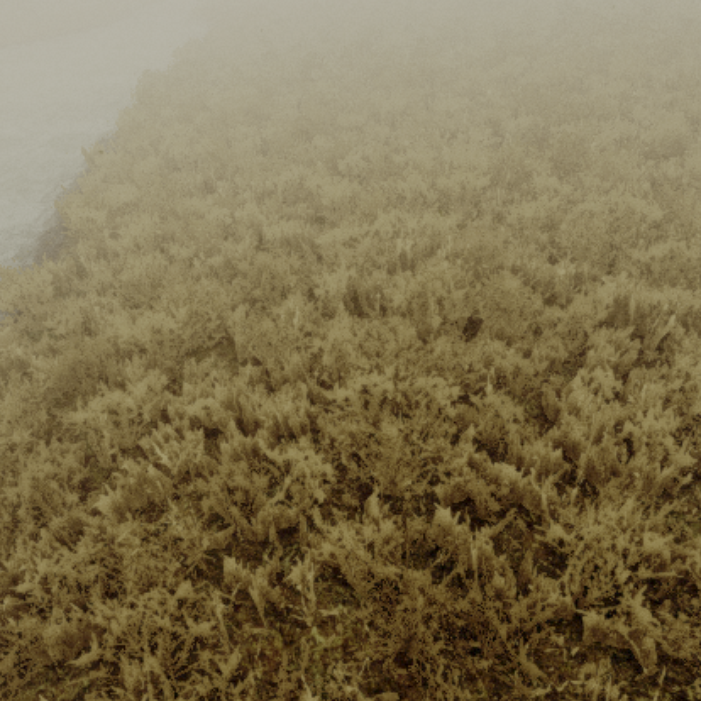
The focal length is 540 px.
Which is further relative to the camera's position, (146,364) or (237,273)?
(237,273)

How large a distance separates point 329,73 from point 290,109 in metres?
2.71

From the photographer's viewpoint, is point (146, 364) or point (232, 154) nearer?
point (146, 364)

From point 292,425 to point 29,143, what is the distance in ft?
38.1

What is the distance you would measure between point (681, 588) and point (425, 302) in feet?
9.14

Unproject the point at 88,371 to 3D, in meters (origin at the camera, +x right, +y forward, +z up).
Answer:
(-2.35, 4.65, -0.18)

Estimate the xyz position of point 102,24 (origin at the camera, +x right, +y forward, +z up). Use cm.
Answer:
(-1341, 2710, 1761)

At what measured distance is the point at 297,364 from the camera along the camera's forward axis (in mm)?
4653

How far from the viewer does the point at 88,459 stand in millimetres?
4298

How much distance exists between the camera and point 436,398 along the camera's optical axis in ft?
14.0

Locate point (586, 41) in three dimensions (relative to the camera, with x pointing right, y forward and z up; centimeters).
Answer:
(598, 1415, 796)

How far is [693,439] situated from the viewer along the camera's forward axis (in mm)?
3934

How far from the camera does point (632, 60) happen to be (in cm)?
1080

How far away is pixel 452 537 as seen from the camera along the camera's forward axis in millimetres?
3622

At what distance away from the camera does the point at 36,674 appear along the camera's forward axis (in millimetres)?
3042

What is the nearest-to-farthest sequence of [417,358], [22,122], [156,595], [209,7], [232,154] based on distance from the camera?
[156,595], [417,358], [232,154], [22,122], [209,7]

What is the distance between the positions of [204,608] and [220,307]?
2703 mm

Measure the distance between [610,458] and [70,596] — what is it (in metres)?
3.50

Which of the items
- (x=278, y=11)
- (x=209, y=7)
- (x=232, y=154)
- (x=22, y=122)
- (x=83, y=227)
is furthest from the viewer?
(x=209, y=7)

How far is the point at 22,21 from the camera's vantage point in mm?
26263

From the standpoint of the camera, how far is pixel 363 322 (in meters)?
5.11

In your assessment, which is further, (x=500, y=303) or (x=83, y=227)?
(x=83, y=227)

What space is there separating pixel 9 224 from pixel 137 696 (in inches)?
312
